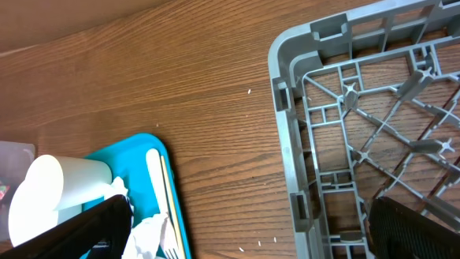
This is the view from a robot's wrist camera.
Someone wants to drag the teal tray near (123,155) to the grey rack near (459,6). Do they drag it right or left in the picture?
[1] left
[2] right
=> 2
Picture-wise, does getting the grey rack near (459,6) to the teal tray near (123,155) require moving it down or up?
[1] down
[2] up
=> 1
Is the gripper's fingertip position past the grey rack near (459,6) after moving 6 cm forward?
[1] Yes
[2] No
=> 2
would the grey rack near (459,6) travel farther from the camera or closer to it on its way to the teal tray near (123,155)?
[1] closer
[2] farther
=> 2
